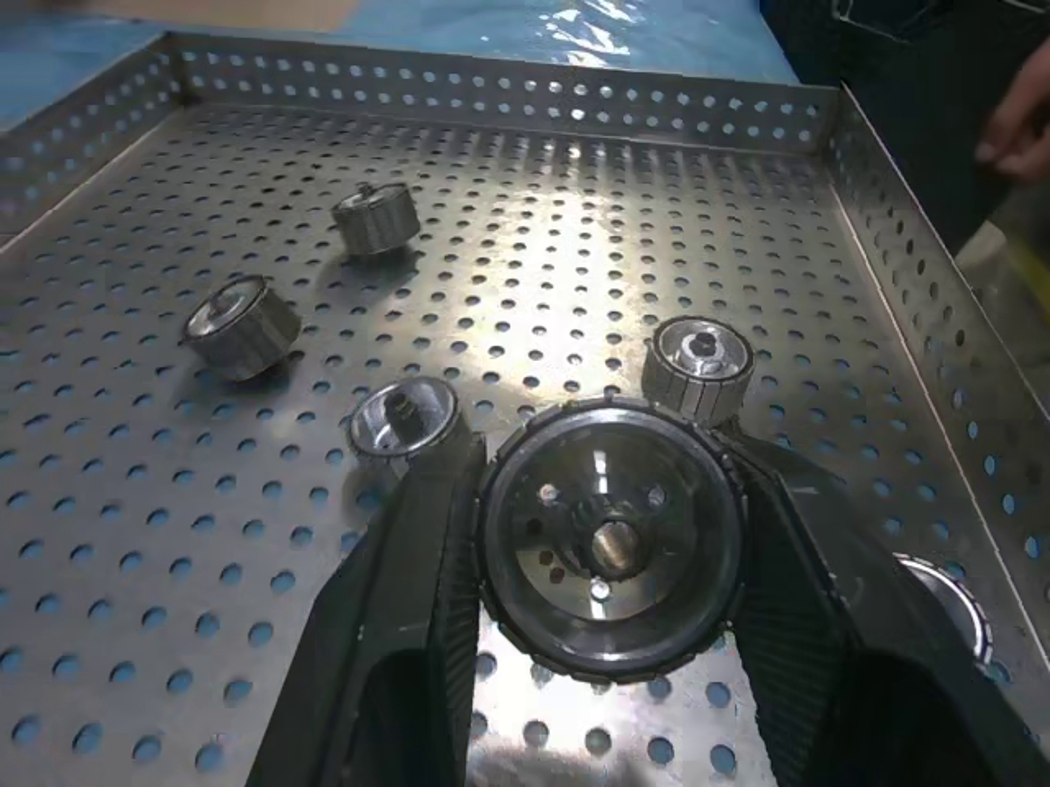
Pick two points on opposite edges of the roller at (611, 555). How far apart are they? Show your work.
True size: about 3.9 cm
Opposite edges: (611, 395), (611, 681)
Apparent size = 681 - 395 = 286 px
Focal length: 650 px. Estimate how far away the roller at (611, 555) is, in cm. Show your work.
Depth = focal length * true size / apparent size = 650 * 3.9 / 286 = 8.9 cm
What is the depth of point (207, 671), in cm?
16.4
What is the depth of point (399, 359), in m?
0.249
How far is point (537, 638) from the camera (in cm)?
8.7
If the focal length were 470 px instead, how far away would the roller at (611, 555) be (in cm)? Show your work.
Depth = focal length * true size / apparent size = 470 * 3.9 / 286 = 6.4 cm
